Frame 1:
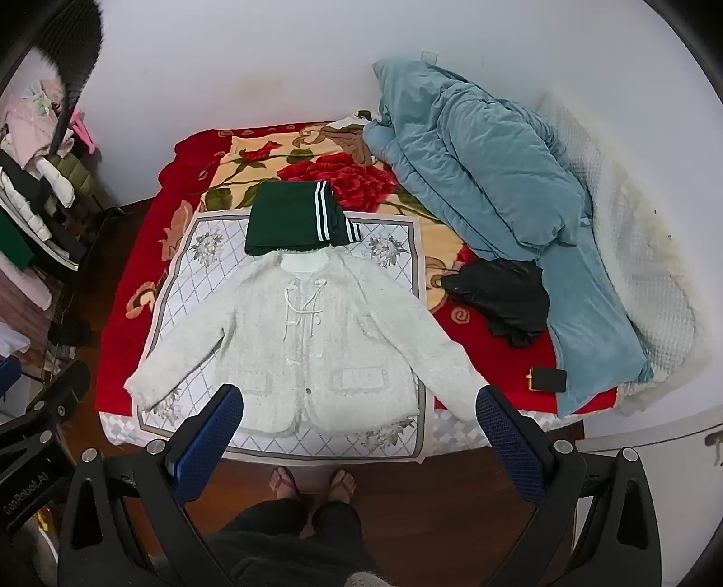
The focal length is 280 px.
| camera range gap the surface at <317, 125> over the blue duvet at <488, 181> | 0.46 m |
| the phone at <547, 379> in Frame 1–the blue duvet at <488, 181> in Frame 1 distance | 0.68 m |
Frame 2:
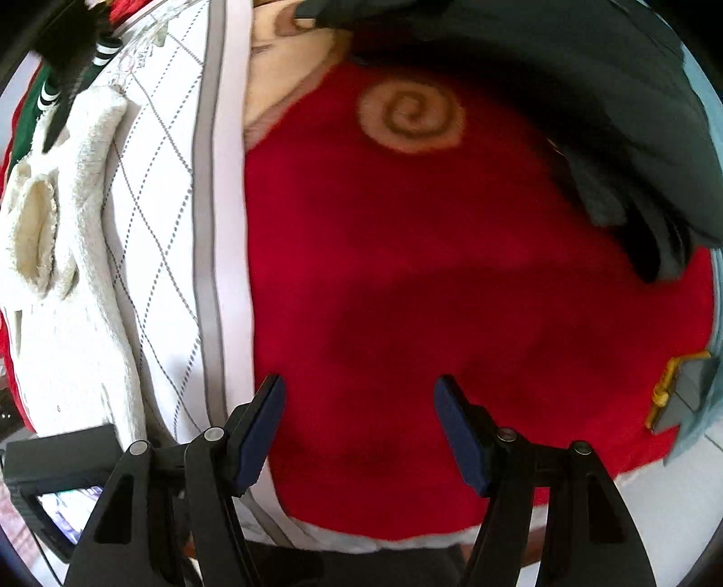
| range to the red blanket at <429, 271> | 0.16 m |
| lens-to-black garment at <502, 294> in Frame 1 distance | 0.82 m |
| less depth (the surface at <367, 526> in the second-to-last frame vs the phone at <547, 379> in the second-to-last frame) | the phone at <547, 379> in the second-to-last frame |
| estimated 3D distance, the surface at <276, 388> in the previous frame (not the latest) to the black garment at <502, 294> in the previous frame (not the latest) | 0.73 m |
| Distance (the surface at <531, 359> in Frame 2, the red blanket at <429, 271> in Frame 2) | 0.09 m |
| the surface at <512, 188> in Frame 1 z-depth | 0.78 m |
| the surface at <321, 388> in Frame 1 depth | 0.70 m |
